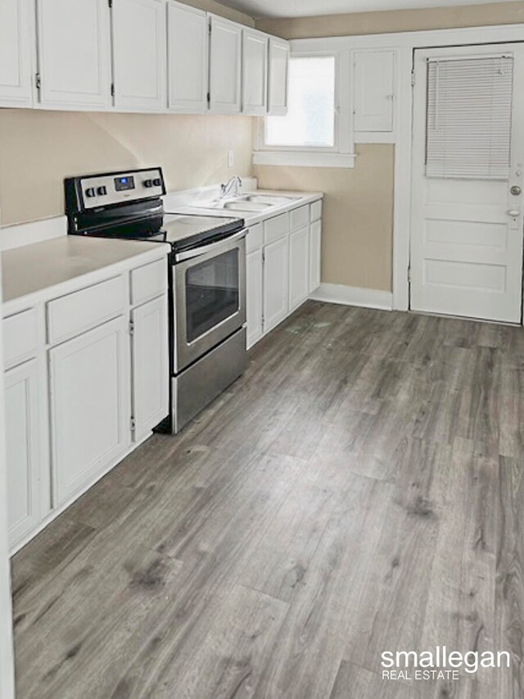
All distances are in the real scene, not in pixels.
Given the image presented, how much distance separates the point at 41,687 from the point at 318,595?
0.86 metres

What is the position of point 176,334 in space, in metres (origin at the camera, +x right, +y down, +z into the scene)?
(-0.39, -0.07, 3.19)

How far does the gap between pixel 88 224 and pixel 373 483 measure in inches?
72.6

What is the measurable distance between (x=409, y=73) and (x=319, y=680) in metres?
4.42

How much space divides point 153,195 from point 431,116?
230cm

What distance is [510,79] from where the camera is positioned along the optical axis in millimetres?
4809

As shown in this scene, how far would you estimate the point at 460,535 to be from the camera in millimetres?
2545

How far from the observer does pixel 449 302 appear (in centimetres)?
541

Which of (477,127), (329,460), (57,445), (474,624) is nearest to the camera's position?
(474,624)

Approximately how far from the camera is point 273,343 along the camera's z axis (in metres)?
4.72

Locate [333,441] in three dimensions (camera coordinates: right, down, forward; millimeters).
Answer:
(339, 434, 3299)

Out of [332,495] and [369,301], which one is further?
[369,301]

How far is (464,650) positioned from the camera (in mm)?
1977

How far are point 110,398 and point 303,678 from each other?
53.1 inches

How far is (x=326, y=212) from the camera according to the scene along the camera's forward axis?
5598mm

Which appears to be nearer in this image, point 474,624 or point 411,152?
point 474,624

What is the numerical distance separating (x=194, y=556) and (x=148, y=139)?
259 cm

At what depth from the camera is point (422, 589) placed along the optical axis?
2.23 metres

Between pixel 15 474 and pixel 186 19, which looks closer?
pixel 15 474

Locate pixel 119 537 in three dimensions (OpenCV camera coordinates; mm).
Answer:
(-510, 677, 2504)

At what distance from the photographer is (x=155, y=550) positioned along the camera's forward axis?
243cm

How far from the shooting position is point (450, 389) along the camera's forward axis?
3.97 m

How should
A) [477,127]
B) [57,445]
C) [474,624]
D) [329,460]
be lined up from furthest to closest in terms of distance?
[477,127] > [329,460] > [57,445] > [474,624]
